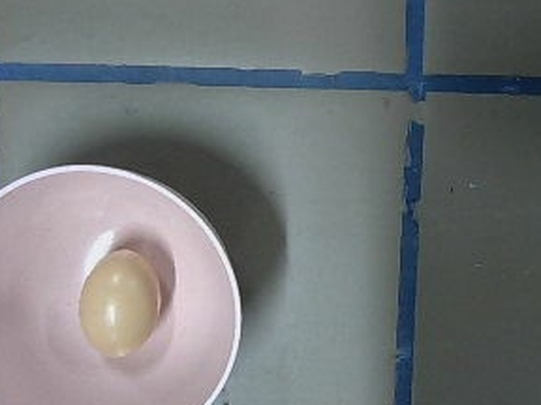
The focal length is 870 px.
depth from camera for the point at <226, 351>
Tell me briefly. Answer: The estimated depth of the point at <226, 351> from the camera is 44.4 centimeters.
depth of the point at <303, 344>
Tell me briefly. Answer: The camera is separated from the point at <303, 344> by 50.4 centimeters.
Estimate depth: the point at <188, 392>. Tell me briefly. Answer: The camera sees the point at <188, 392> at a depth of 46.1 centimeters.
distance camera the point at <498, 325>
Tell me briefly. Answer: Seen from the camera, the point at <498, 325> lies at a depth of 49.2 centimeters.
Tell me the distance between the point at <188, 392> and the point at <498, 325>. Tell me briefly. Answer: distance from the point at <188, 392> to the point at <498, 325> is roughly 17.8 centimeters
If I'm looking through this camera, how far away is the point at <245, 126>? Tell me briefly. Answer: The point at <245, 126> is at a depth of 48.4 centimeters.
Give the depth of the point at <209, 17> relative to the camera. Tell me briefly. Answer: The estimated depth of the point at <209, 17> from the camera is 47.5 centimeters.
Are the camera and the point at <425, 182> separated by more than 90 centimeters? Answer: No.
